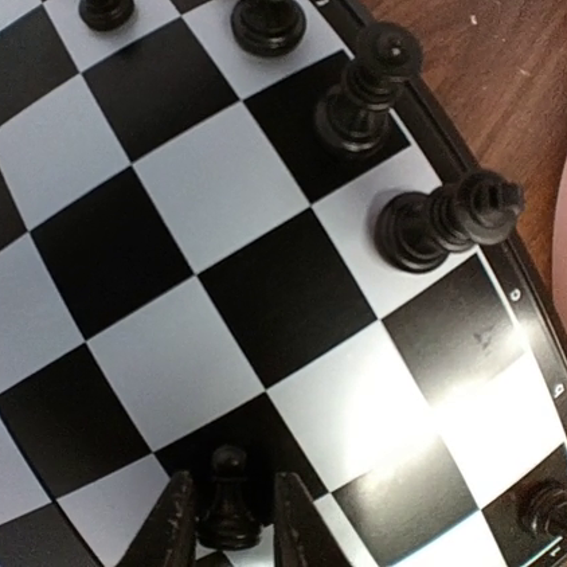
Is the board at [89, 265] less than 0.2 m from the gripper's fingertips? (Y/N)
Y
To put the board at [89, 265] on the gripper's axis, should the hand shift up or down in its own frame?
up
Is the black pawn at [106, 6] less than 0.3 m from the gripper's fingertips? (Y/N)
Y
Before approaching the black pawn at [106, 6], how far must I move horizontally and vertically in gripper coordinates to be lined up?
left 0.035 m and up 0.105 m
